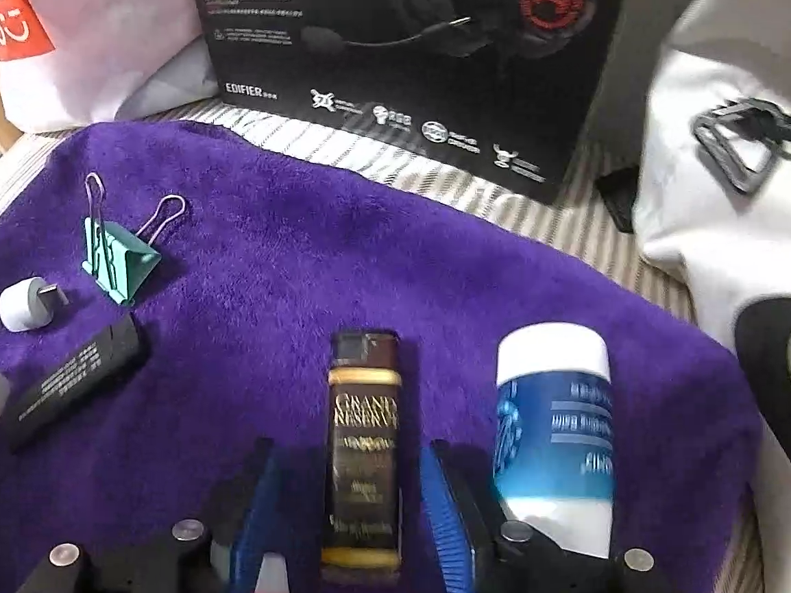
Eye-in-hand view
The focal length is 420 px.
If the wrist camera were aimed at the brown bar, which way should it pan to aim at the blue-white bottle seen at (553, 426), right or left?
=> right
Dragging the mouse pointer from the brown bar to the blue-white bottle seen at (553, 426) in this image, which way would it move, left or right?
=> right
